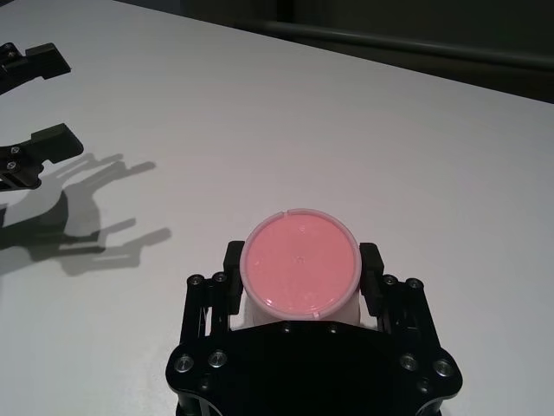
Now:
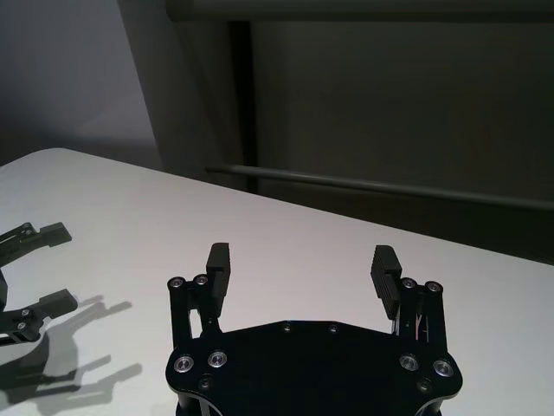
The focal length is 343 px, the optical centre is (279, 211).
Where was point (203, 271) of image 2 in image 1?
[238, 131]
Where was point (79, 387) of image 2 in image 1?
[103, 249]
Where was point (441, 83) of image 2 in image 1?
out of view
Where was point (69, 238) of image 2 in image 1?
[67, 69]
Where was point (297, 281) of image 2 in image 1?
[353, 145]
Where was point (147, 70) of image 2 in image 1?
out of view
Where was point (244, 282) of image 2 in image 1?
[288, 144]
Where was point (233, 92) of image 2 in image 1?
out of view
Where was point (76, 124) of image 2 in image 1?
out of view
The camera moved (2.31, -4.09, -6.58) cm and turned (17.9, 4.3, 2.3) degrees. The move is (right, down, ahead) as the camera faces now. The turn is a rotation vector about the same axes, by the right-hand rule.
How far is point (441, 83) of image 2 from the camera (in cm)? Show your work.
In image 1: out of view, so can't triangulate
Depth by eye ≈ 75.2 cm
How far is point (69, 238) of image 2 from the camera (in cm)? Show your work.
In image 1: (67, 69)
Lens distortion: small
Without the rotation = (67, 69) rotated by (-17.9, -4.3, -2.3) degrees = (43, 188)
Parallax in y = 188 - 238 = -50 px
Pixels from centre = 188 - 211 = -23 px
Depth = (focal length · move down - pixels from centre · move ahead) / parallax = (343 · (-4.09) - (-23) · (-6.58)) / (-50) = (-1402.87 - 151.34) / (-50) = -1554.21 / (-50) = 31.1 cm
